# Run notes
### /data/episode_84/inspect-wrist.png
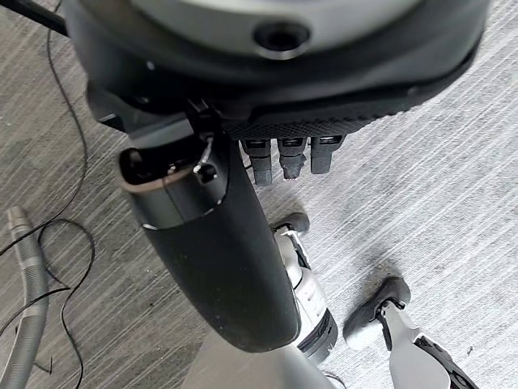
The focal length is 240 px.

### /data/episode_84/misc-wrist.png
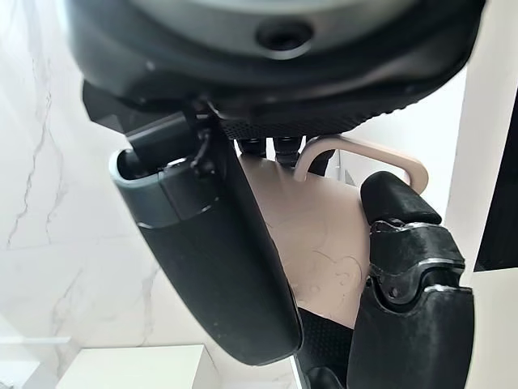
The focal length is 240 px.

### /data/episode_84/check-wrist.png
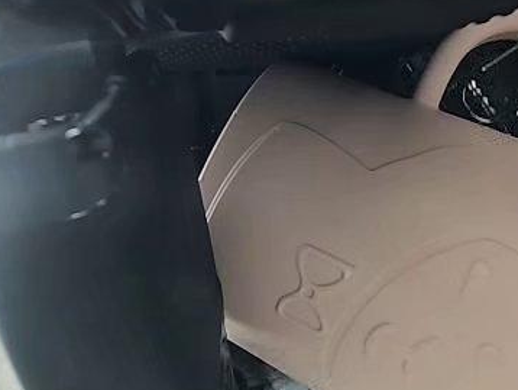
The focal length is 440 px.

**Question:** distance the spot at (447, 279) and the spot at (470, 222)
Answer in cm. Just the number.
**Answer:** 1.1

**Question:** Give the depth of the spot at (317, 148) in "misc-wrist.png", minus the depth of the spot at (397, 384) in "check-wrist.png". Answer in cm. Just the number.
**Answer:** 3.3

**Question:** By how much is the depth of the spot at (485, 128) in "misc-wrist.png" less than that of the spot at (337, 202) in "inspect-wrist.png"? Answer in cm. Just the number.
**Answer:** 37.4

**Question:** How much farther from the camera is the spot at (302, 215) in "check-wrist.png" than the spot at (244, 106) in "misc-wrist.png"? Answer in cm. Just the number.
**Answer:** 2.4

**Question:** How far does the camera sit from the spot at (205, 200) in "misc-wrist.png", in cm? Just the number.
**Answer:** 7.0

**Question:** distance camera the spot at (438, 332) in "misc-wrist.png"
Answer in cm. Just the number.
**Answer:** 9.9

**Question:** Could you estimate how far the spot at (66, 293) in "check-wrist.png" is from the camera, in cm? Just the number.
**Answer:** 6.5

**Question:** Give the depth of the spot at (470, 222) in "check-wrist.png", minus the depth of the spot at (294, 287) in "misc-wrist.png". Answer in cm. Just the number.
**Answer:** -3.9

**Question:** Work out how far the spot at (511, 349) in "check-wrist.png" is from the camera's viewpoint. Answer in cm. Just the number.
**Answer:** 7.9

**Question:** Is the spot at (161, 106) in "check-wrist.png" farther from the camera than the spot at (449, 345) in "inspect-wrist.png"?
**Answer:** no

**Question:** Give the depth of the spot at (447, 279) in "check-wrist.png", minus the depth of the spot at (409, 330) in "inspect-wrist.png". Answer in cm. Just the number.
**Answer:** -40.9

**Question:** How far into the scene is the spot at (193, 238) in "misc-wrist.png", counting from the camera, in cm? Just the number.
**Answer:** 7.4

